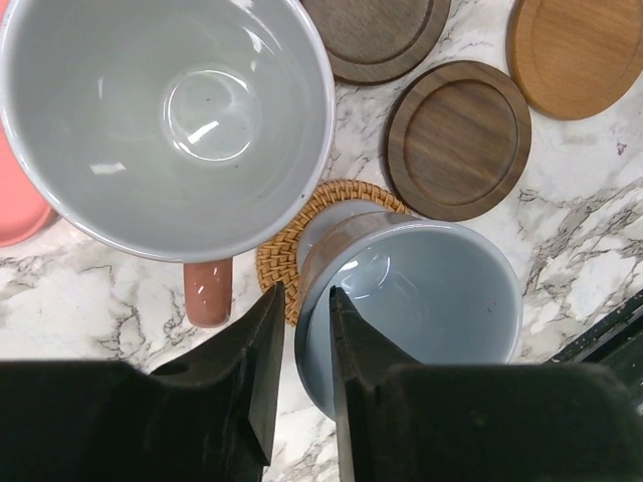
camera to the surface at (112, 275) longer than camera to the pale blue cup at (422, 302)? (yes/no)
Yes.
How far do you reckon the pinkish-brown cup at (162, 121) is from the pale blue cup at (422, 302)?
0.148 m.
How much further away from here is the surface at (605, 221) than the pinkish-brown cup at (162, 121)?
0.084 m.
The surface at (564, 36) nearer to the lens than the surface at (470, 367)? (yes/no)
No.
